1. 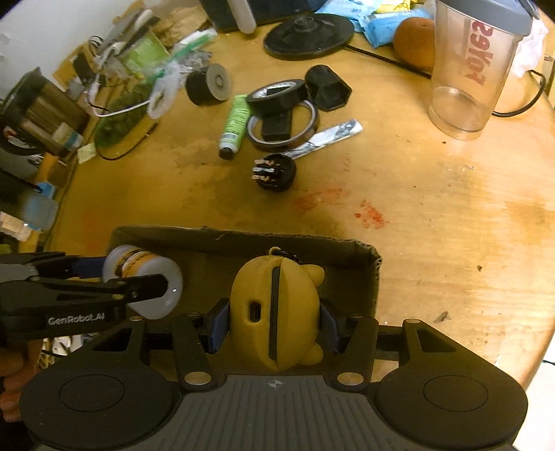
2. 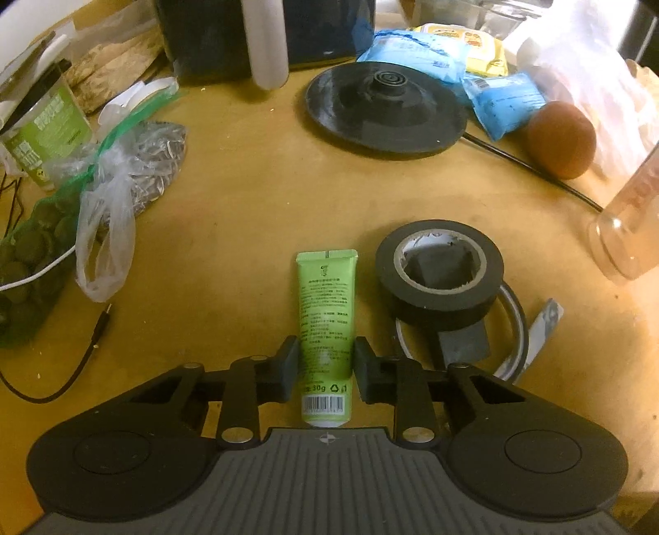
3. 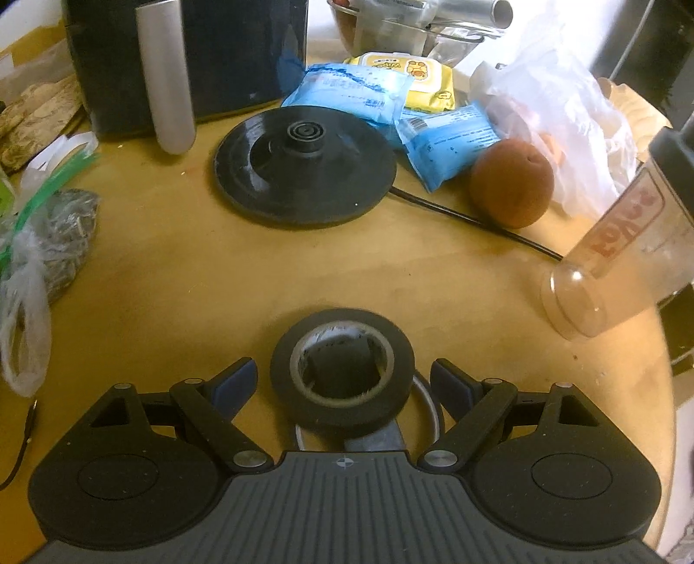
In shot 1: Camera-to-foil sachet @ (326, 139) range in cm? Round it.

approx. 25 centimeters

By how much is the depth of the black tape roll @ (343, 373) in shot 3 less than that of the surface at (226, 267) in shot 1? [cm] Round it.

9 centimeters

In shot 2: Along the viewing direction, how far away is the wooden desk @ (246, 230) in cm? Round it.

approx. 21 centimeters

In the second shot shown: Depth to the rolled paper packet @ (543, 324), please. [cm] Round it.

approx. 17 centimeters

